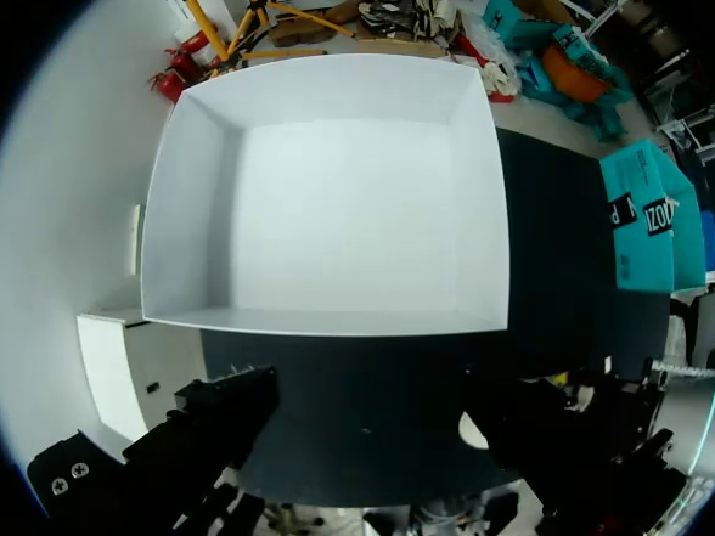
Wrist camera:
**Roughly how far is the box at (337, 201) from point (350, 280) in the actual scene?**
4.4 inches

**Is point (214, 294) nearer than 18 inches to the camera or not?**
yes

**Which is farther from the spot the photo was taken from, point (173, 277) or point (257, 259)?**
point (257, 259)

